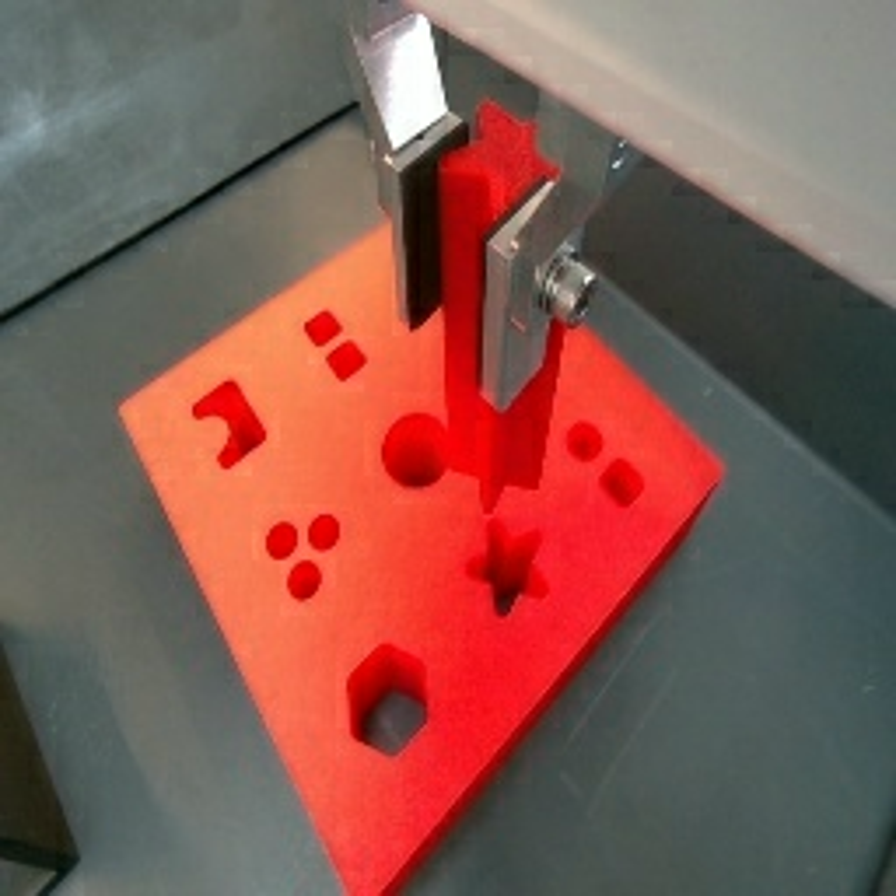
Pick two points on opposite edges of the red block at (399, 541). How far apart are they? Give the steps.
Real size ≈ 23.4 cm
Opposite edges: (205, 346), (551, 693)
Size in pixels = sqrt((551 - 205)^2 + (693 - 346)^2) = 490 px
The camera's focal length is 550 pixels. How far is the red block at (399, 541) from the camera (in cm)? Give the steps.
Distance = focal length * real size / size in pixels = 550 * 23.4 / 490 = 26.3 cm
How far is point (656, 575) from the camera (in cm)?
30.8
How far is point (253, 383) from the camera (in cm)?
30.3
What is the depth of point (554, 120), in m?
0.10
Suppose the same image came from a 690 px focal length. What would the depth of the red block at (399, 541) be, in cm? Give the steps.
Distance = focal length * real size / size in pixels = 690 * 23.4 / 490 = 33.0 cm
